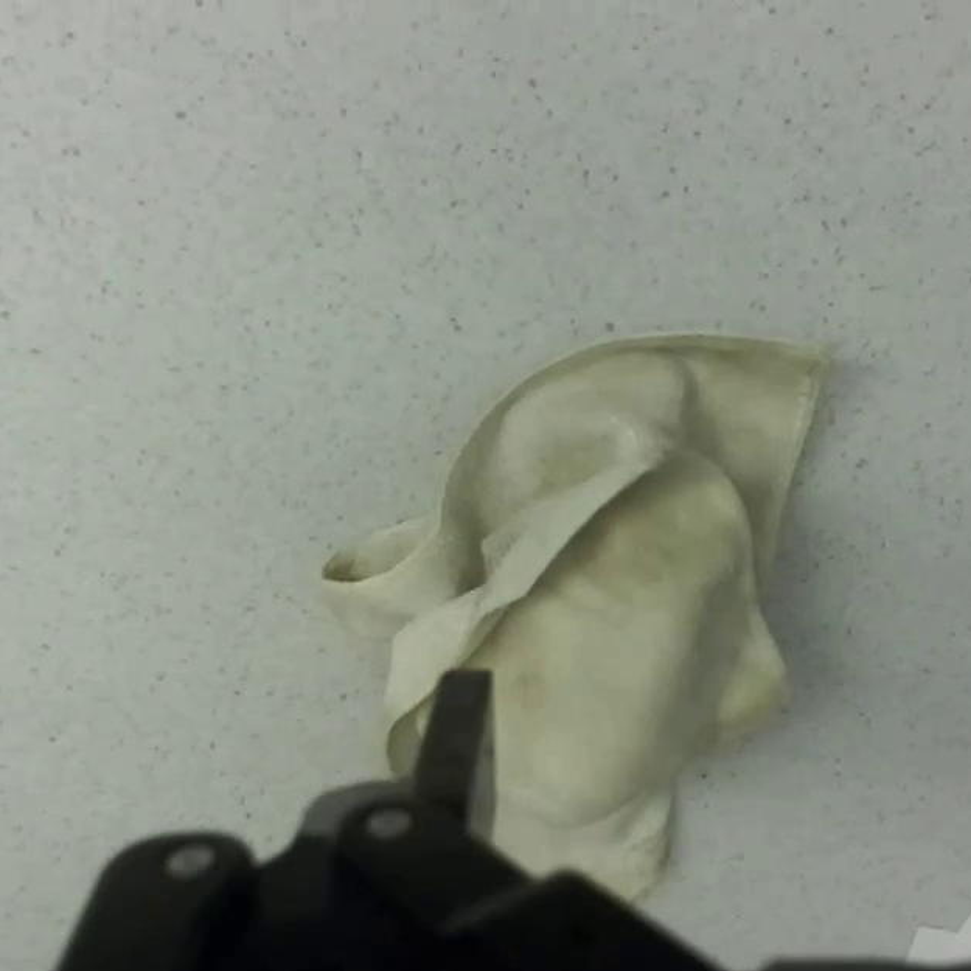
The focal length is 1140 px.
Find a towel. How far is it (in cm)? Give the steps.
Location: (574, 577)
Edge pixels: (458, 456), (787, 693)
Size in the image = √((787 − 458)² + (693 − 456)²) = 405 px
Physical size ≈ 13.7 cm
Depth = focal length × physical size / size in the image = 1140 × 13.7 / 405 = 38.6 cm
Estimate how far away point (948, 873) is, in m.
0.48
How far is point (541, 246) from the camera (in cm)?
35.6
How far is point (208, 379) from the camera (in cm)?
36.6
